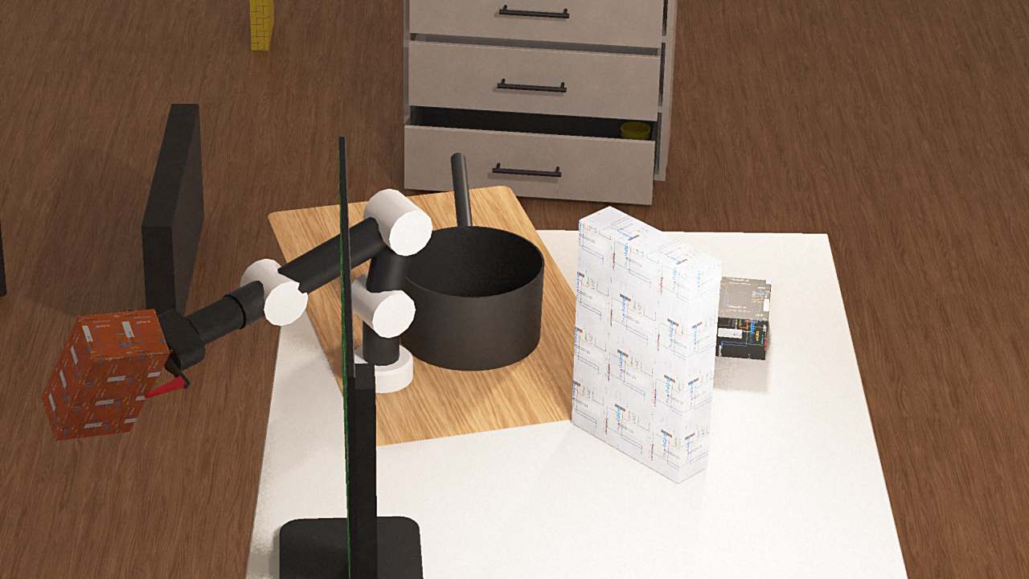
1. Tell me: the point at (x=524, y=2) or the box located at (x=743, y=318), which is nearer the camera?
The box located at (x=743, y=318)
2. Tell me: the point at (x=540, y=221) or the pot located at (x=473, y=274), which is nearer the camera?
The pot located at (x=473, y=274)
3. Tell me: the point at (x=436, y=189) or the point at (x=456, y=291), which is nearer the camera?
The point at (x=456, y=291)
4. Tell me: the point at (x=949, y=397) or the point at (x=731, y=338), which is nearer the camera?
The point at (x=731, y=338)
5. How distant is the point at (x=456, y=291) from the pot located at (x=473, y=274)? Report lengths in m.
0.04 m
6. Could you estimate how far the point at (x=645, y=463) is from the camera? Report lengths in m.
3.27 m
